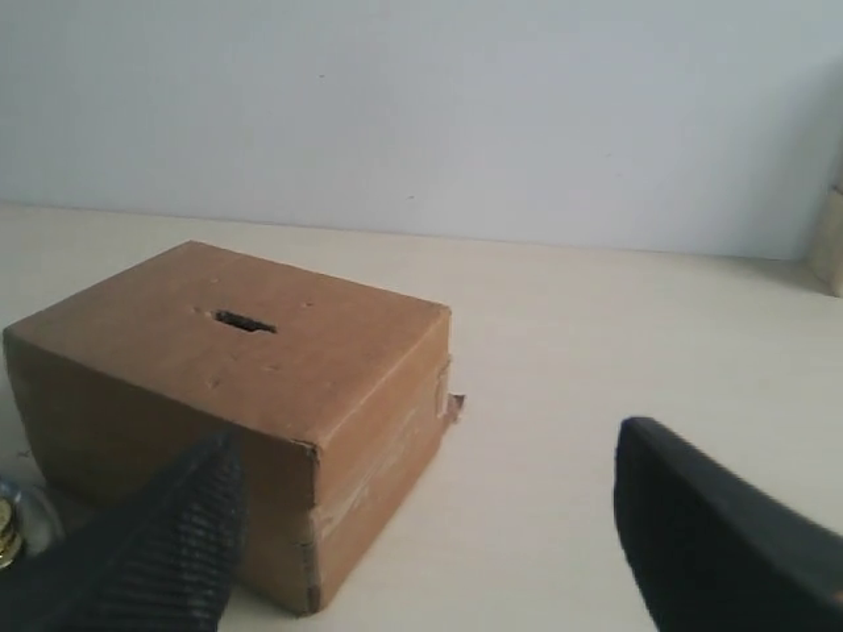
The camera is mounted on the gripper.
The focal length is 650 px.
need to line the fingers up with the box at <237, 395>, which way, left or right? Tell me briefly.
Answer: To bring the tool in line with the box at <237, 395>, nudge it left.
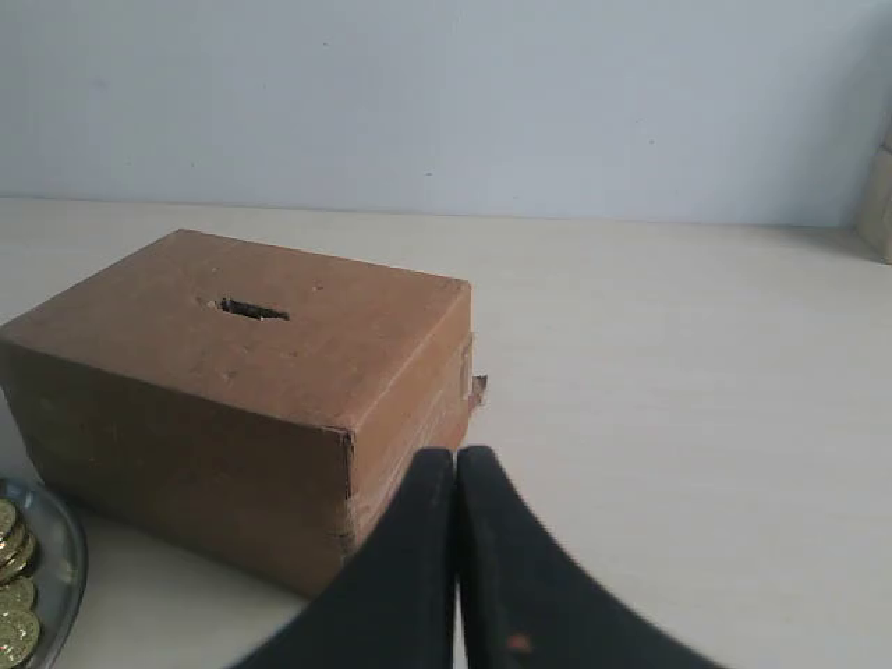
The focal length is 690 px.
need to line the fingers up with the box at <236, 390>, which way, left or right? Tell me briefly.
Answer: To bring the tool in line with the box at <236, 390>, nudge it left.
